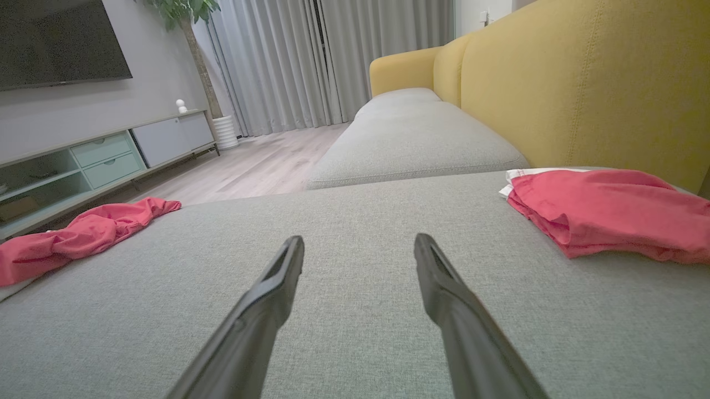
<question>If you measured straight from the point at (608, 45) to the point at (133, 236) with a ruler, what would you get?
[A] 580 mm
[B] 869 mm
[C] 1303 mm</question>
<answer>[B] 869 mm</answer>
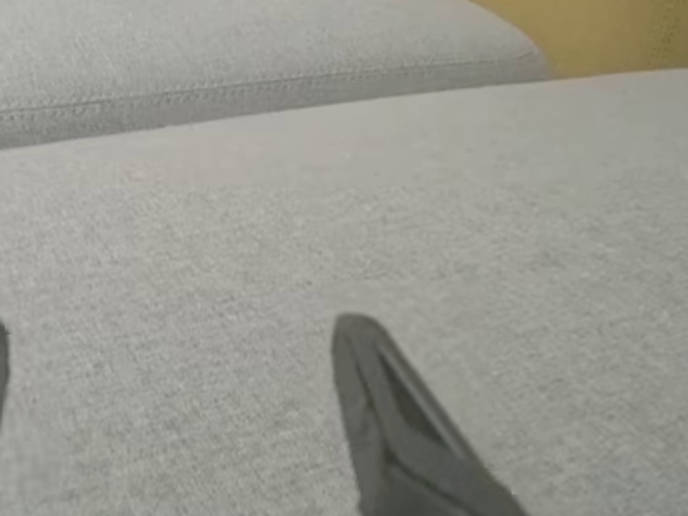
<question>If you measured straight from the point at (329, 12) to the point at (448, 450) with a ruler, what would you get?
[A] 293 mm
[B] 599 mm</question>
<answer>[B] 599 mm</answer>
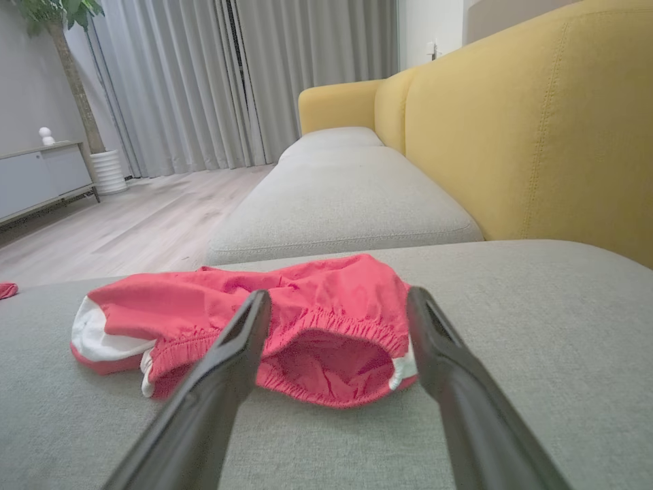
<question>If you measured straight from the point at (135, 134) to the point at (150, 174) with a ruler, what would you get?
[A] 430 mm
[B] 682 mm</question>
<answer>[A] 430 mm</answer>
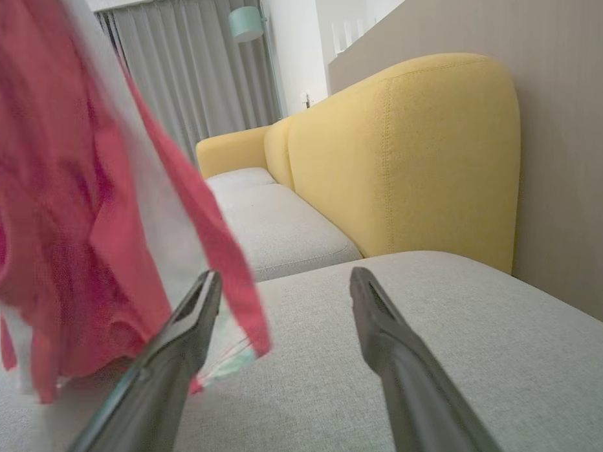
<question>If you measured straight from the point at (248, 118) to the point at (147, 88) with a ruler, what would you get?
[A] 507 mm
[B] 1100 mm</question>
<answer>[B] 1100 mm</answer>
